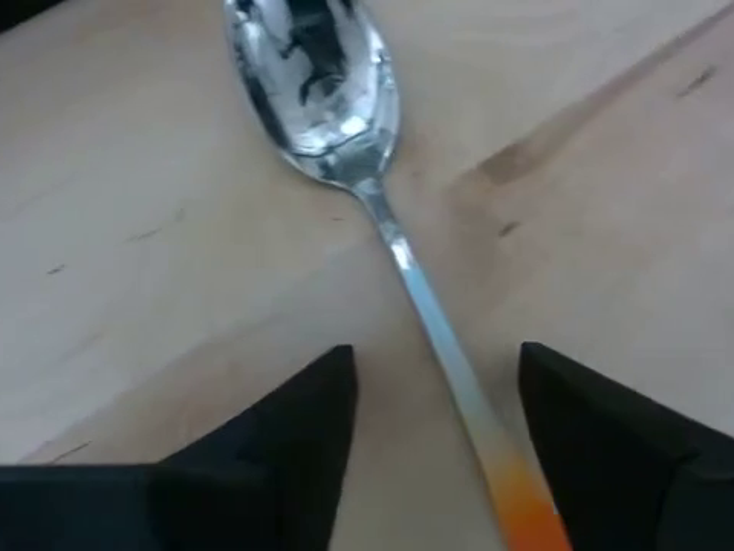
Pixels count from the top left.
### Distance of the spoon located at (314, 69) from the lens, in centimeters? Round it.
11

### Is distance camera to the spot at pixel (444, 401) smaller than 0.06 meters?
no

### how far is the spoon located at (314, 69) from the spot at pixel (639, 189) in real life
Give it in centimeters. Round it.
8

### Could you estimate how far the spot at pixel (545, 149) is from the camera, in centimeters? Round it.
12

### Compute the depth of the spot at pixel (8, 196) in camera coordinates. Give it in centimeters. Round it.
11

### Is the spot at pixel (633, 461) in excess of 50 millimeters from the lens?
yes

